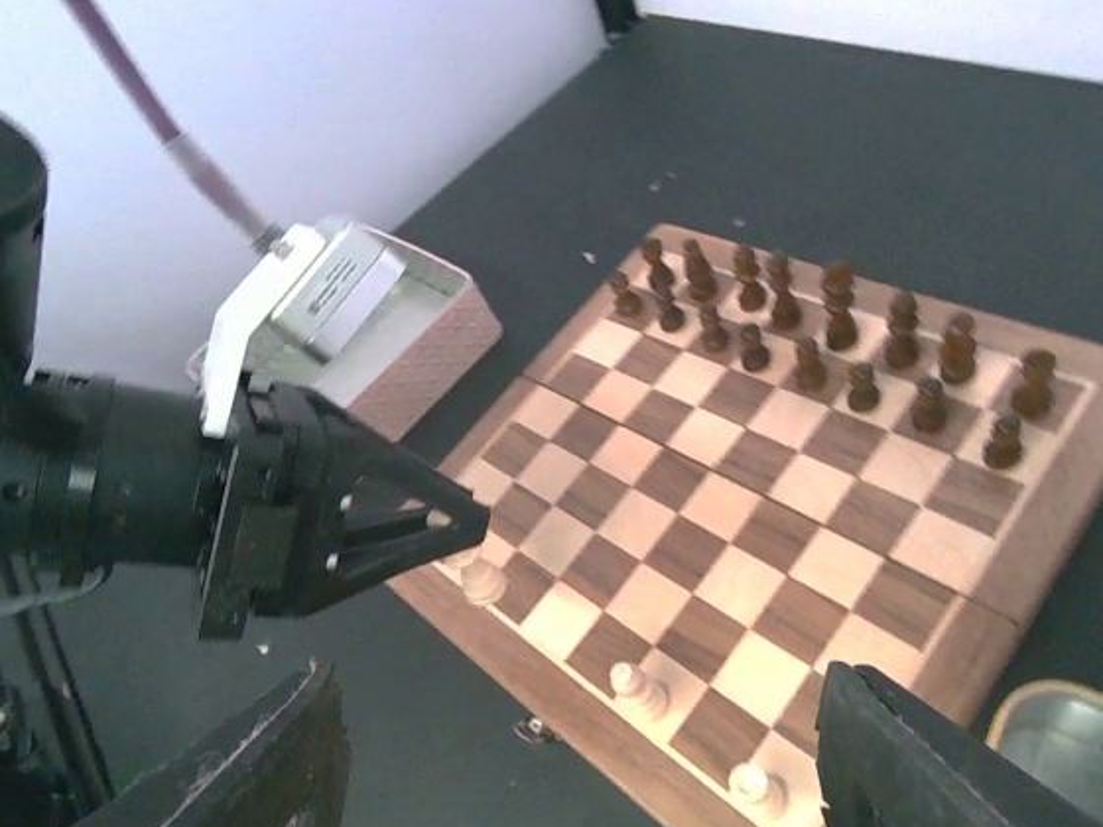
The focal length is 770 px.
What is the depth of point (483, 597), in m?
0.38
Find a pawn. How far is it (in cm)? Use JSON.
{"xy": [1003, 449], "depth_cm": 32.4}
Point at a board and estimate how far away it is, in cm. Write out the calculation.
Location: (710, 526)
Endpoints: (545, 348), (1003, 667)
Size in pixels = √((1003 − 545)² + (667 − 348)²) = 558 px
Real size ≈ 28.9 cm
Distance = focal length × real size / size in pixels = 770 × 28.9 / 558 = 39.9 cm
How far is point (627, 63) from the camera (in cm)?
69.7
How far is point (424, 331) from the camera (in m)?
0.49
